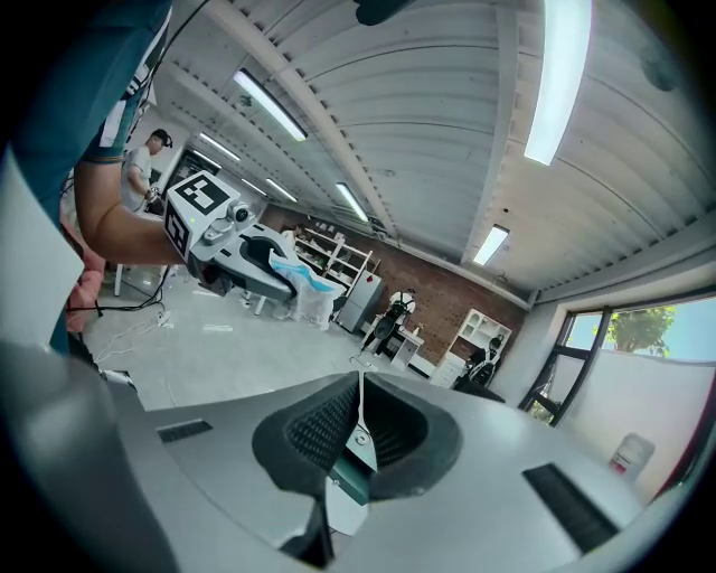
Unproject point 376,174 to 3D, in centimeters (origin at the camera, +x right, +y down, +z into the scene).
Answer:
(28.4, -200.1, 266.5)

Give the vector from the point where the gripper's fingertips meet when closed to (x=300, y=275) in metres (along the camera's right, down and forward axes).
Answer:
(-0.064, -0.066, 0.088)

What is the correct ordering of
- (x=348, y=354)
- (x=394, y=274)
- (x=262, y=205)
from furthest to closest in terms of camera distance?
1. (x=262, y=205)
2. (x=394, y=274)
3. (x=348, y=354)

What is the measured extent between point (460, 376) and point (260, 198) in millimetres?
9655

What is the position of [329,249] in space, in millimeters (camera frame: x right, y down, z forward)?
(-984, -1213, 5269)

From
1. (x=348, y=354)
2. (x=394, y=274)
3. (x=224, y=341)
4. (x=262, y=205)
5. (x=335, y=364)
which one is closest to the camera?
(x=224, y=341)

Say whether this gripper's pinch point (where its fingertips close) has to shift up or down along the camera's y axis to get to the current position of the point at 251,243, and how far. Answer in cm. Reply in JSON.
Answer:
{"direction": "up", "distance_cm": 11.5}

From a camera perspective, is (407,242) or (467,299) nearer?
(467,299)

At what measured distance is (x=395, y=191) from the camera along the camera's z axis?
2.918m

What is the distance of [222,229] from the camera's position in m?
0.163

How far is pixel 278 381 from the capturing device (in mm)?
1632

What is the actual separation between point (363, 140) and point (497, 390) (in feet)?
17.747

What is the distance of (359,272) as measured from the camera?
440.3 centimetres

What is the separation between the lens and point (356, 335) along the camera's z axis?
4.437 m

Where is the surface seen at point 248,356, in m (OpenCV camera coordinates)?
(-1.328, 0.827, 1.725)

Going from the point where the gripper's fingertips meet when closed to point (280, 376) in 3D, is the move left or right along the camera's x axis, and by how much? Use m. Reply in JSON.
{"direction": "left", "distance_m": 0.917}

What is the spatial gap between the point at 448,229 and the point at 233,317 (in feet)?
13.733

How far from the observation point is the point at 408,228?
4.105m

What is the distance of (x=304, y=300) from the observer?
0.665 feet

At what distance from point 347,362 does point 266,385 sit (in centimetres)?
158.3

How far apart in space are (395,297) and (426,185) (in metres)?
2.237

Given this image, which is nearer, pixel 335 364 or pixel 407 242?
pixel 335 364

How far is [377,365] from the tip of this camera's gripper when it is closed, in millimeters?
3546

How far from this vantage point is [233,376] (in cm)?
132.9

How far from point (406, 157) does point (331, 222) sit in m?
4.110

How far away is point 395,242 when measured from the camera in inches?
173.32
